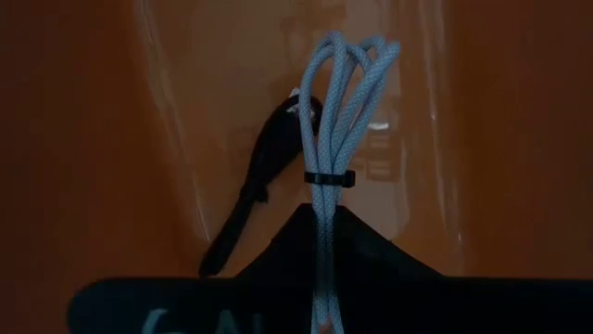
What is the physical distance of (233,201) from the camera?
17.3cm

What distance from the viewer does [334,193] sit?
0.097 m

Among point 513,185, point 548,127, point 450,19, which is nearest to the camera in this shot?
point 548,127

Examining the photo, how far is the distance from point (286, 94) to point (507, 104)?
101 millimetres

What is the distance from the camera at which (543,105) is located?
103 millimetres

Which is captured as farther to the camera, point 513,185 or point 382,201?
point 382,201

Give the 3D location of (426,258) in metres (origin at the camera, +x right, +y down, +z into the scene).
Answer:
(0.075, 0.052, 0.174)

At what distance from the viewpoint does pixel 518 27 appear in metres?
0.112

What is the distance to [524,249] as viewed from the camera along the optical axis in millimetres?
124

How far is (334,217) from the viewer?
94 millimetres

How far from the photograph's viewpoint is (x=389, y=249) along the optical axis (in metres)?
0.072

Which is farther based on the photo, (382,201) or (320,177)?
(382,201)

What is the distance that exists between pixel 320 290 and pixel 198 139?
0.112m

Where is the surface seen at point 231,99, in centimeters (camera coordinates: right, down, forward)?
(-3.7, -3.8, 16.3)

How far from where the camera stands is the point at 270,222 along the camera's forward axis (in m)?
0.175

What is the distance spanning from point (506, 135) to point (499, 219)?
4.0 centimetres

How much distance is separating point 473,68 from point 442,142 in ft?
0.129

